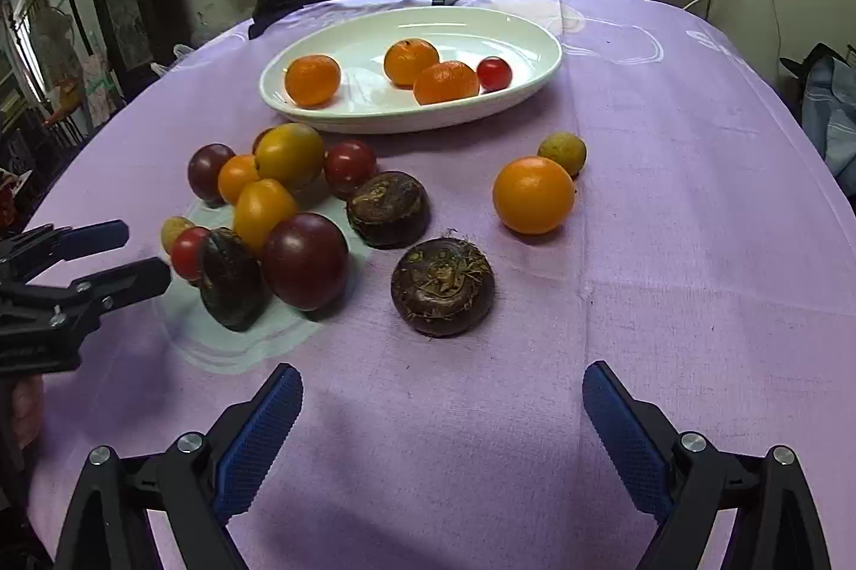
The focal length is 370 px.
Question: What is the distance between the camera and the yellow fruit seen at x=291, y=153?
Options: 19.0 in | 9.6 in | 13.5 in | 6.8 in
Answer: 6.8 in

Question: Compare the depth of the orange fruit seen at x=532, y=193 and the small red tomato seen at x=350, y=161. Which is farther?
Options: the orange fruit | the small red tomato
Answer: the small red tomato

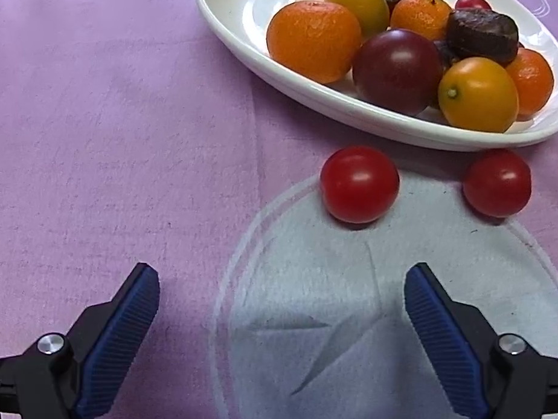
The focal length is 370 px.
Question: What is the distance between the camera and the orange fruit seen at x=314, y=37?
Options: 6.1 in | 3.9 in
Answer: 6.1 in

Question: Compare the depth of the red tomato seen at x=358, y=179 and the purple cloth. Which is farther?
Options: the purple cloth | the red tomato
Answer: the purple cloth

